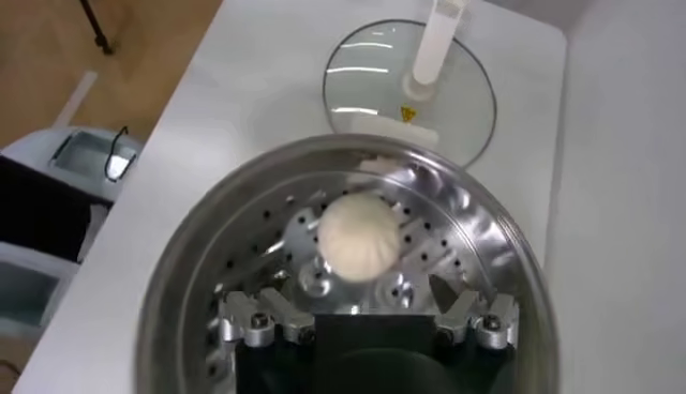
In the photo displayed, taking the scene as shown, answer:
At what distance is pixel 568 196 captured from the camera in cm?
51.4

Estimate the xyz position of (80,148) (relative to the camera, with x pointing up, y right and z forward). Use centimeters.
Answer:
(15.6, -78.3, 103.6)

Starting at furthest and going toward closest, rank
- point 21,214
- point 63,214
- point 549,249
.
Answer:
point 63,214, point 21,214, point 549,249

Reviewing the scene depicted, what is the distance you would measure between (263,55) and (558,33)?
542 millimetres

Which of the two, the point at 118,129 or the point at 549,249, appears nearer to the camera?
the point at 549,249

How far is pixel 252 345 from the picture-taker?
0.144 m

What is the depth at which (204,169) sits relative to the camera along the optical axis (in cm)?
49.4

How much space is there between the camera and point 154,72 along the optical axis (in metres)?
1.353

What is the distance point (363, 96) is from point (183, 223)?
1.279 ft

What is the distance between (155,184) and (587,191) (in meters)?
0.585

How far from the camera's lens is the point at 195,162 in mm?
495

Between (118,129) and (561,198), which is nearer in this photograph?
(561,198)

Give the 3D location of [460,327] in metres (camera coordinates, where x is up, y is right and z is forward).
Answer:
(-0.055, 0.049, 0.154)

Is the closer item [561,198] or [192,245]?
[192,245]

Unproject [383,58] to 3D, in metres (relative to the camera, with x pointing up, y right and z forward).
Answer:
(0.238, 0.060, 0.592)

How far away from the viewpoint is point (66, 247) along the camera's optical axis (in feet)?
2.858

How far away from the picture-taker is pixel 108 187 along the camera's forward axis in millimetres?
982

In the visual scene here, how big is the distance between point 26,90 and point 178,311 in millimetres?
1546

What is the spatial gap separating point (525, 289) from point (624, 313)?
19.0 centimetres

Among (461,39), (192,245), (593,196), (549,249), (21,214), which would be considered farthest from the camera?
(21,214)

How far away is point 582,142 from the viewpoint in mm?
518

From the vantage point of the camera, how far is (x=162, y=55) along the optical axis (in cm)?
137.7

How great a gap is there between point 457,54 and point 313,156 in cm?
43.9
